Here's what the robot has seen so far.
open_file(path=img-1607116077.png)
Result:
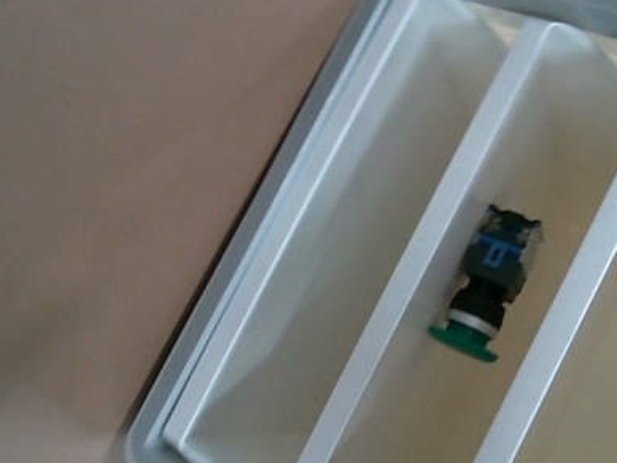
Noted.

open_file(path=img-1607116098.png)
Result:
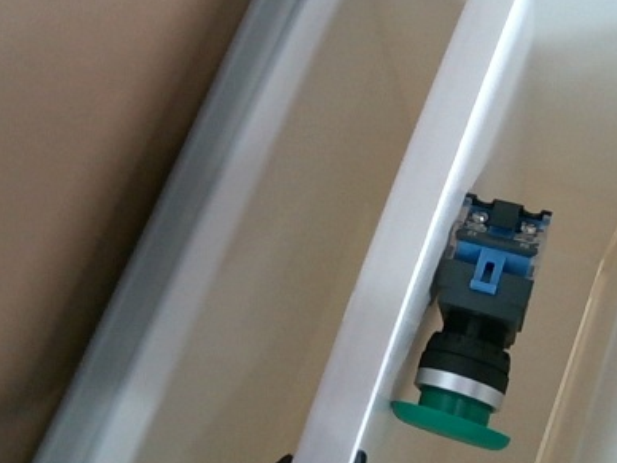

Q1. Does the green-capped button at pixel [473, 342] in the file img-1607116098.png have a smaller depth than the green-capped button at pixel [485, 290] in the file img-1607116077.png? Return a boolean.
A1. True

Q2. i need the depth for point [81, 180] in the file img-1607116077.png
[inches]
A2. 8.7 inches

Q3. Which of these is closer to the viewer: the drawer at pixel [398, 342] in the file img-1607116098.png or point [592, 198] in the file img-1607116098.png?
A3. The drawer at pixel [398, 342] in the file img-1607116098.png

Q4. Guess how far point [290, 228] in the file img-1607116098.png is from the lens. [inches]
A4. 8.9 inches

